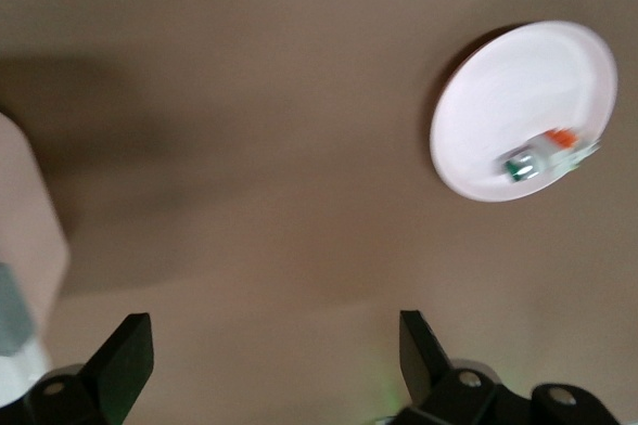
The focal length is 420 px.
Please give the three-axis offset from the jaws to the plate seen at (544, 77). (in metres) Head 0.246 m to the right, 0.117 m up and 0.253 m forward.
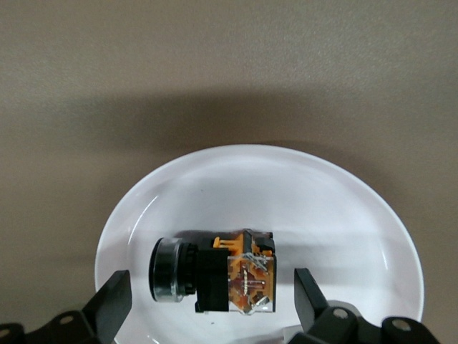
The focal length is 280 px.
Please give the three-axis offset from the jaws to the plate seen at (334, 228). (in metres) Head 0.069 m to the right, 0.029 m up and 0.006 m back.
